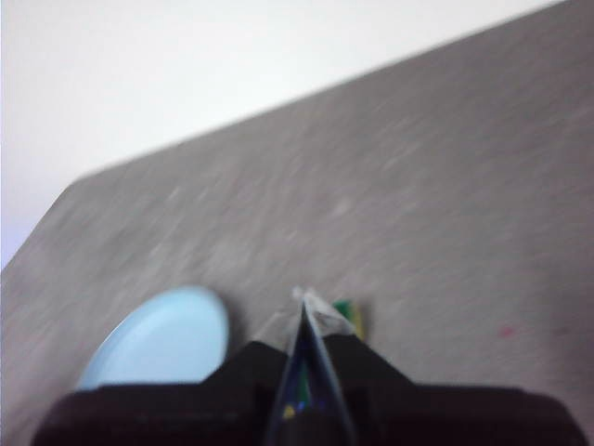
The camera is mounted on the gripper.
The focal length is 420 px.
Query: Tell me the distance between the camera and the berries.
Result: not in view
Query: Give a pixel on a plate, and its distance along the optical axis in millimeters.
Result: (164, 339), 505mm
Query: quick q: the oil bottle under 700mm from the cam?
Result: not in frame
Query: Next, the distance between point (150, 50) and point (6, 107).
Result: 408mm
